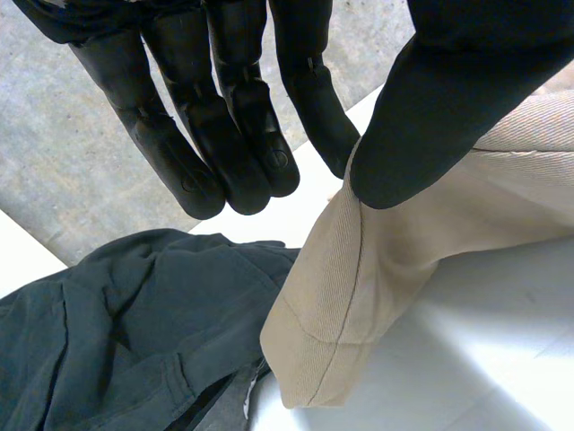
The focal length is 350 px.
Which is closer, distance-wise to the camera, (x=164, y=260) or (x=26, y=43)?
(x=164, y=260)

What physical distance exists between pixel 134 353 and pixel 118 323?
4.2 cm

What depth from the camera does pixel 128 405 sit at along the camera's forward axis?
0.208 metres

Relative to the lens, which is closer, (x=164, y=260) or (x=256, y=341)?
(x=256, y=341)

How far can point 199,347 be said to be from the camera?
0.221 meters

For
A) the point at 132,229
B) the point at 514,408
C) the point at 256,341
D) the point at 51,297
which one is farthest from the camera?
the point at 132,229

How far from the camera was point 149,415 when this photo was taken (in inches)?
7.31

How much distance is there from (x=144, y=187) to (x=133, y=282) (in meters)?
0.310

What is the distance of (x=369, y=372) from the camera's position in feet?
0.660

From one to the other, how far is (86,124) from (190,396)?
0.525 meters

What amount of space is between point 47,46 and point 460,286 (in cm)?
62.8

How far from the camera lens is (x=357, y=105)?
657mm

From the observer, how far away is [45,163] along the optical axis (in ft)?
1.842

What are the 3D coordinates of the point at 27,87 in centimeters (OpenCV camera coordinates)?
(-39.3, -19.7, 52.6)

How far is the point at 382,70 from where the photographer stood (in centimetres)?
66.3

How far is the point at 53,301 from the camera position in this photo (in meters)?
0.302

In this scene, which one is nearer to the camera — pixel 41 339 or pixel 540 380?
pixel 540 380

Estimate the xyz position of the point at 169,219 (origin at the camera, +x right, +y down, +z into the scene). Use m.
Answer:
(-0.215, 0.002, 0.641)

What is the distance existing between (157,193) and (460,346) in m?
0.555

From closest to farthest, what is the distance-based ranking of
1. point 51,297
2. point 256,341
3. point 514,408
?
point 514,408
point 256,341
point 51,297

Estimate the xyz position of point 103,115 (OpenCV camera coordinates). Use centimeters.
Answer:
(-29.7, -16.6, 56.3)

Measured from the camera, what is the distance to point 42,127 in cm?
54.6

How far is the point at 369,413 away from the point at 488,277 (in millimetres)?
100
